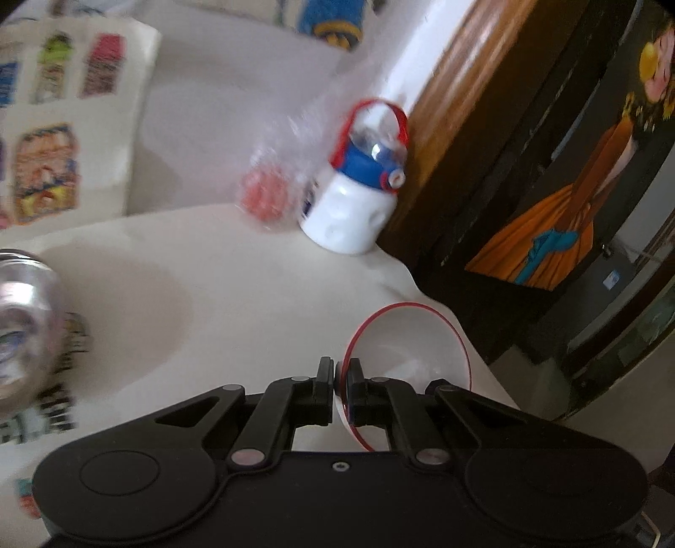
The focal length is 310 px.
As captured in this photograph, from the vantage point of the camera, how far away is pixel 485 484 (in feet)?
0.156

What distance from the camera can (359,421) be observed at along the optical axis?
0.335 feet

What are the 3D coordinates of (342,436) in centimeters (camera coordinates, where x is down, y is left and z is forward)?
(11.9, -0.1, 24.0)

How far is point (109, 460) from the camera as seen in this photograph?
0.153 feet

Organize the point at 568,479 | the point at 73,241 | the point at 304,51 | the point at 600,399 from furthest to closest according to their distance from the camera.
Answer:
1. the point at 600,399
2. the point at 304,51
3. the point at 73,241
4. the point at 568,479

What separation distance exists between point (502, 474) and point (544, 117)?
2.169 feet

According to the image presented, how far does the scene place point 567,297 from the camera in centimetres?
123.3

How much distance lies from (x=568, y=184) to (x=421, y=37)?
535mm

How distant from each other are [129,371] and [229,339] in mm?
93

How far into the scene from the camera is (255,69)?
10.93 inches

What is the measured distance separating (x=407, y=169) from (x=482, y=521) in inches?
17.67

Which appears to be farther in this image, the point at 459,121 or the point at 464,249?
the point at 464,249

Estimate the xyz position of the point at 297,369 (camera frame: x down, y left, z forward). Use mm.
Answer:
(69, 38, 269)

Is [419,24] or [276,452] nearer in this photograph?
[276,452]

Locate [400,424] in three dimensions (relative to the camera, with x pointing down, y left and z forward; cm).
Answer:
(3.4, -1.5, 7.4)

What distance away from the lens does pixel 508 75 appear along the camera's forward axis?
1.077 ft

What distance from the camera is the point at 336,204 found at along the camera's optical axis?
0.364 metres

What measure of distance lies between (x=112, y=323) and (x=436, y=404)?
254mm

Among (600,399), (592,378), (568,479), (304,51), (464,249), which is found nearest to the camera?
(568,479)

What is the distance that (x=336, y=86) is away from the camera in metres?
0.294

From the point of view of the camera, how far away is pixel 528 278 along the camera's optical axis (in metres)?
0.889

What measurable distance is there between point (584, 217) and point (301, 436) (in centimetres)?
98.7

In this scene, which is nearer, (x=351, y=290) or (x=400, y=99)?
(x=351, y=290)
